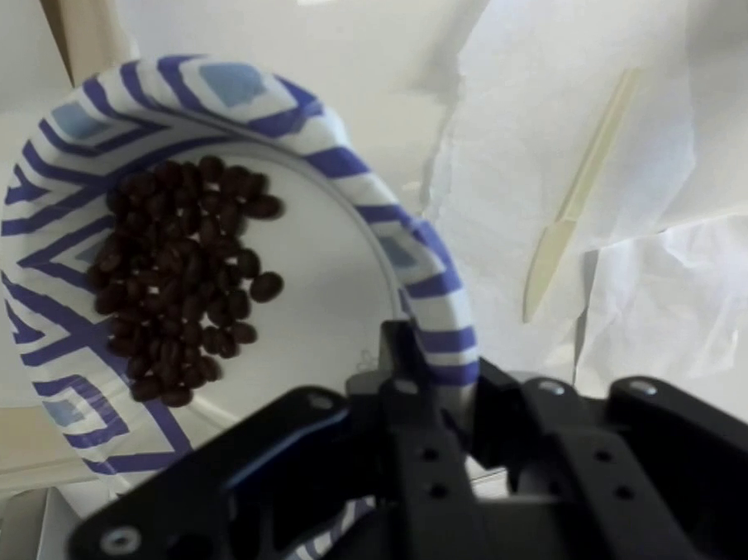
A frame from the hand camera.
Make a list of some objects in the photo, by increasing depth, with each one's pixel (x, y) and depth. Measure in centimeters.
1. brown coffee bean: [254, 185]; 17.9 cm
2. brown coffee bean: [212, 168]; 18.1 cm
3. brown coffee bean: [169, 173]; 18.3 cm
4. brown coffee bean: [248, 263]; 19.8 cm
5. brown coffee bean: [267, 286]; 19.9 cm
6. brown coffee bean: [238, 302]; 20.5 cm
7. brown coffee bean: [242, 333]; 20.9 cm
8. brown coffee bean: [192, 332]; 21.2 cm
9. brown coffee bean: [138, 366]; 21.5 cm
10. brown coffee bean: [146, 389]; 21.6 cm
11. brown coffee bean: [192, 377]; 21.9 cm
12. brown coffee bean: [178, 397]; 21.9 cm
13. white paper sheet: [538, 77]; 29.6 cm
14. beige plastic knife: [554, 241]; 34.3 cm

